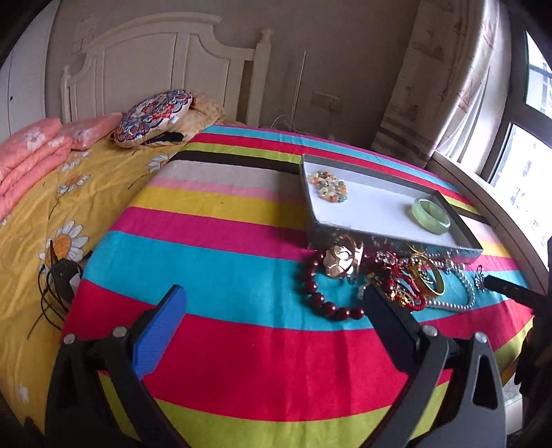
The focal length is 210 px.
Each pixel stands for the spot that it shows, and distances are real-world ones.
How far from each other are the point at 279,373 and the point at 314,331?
0.04 meters

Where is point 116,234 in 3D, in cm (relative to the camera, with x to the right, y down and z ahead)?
(-16.1, 0.8, 17.1)

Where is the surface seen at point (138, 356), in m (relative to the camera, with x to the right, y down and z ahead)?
(-0.050, 0.047, 0.054)

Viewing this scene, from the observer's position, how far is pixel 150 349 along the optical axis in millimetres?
64

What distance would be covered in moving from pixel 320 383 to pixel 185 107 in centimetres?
89.2

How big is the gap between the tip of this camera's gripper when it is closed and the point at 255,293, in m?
0.03

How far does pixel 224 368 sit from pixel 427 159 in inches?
34.60

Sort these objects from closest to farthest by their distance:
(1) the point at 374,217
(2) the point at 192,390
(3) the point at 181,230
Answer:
(2) the point at 192,390, (3) the point at 181,230, (1) the point at 374,217

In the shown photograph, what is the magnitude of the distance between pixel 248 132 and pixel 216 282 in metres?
0.39

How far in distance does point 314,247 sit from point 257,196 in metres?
0.10

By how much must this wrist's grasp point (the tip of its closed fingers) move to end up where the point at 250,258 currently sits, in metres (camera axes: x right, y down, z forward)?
(-0.021, -0.008, 0.051)

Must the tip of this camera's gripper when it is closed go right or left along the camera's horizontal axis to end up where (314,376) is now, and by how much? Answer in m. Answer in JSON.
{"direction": "right", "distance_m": 0.025}

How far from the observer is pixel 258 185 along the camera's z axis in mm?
275

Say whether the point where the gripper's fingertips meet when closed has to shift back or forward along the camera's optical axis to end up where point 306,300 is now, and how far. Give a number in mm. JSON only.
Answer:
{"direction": "forward", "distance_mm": 27}

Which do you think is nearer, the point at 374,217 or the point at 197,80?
the point at 374,217

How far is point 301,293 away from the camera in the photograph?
0.16 metres

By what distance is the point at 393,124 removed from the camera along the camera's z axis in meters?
0.78

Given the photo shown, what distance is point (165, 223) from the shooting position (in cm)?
19.6

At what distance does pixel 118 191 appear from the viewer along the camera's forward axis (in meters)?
0.45

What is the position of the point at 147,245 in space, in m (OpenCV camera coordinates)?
(-0.118, 0.017, 0.170)

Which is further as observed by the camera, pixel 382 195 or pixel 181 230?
pixel 382 195

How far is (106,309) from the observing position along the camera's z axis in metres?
0.12

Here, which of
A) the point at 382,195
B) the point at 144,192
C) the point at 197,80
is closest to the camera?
the point at 144,192

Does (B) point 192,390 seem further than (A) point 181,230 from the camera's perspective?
No

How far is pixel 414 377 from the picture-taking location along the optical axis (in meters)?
0.04

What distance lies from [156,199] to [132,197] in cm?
30.3

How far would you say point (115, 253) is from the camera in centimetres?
15.5
